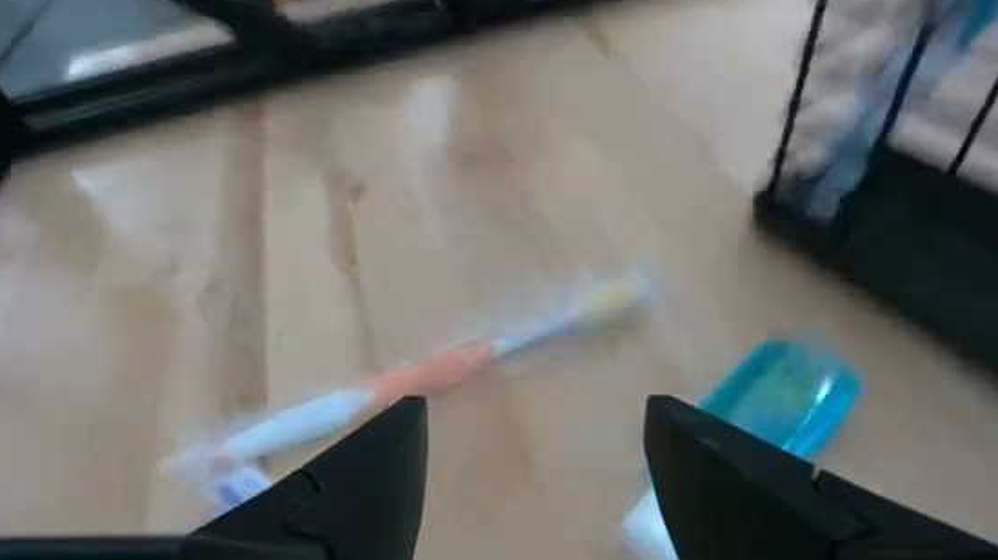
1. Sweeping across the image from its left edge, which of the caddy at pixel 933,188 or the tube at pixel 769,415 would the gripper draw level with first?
the tube
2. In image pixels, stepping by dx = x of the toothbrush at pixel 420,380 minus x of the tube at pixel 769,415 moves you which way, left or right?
left
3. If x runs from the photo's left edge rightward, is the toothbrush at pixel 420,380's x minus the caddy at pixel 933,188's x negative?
yes
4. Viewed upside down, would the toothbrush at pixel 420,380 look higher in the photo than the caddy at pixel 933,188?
yes
